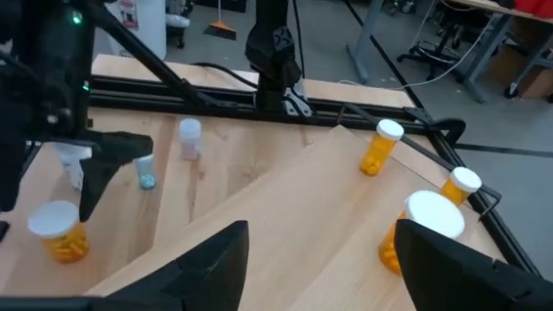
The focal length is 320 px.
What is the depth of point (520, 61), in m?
3.076
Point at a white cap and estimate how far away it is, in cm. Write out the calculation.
Pixel: (433, 211)
Opposite edges: (407, 198), (464, 226)
Size in pixels = √((464 - 407)² + (226 - 198)²) = 64 px
Physical size ≈ 4.5 cm
Depth = focal length × physical size / size in pixels = 320 × 4.5 / 64 = 22.5 cm
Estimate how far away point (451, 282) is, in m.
0.073
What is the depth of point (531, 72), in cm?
303.0
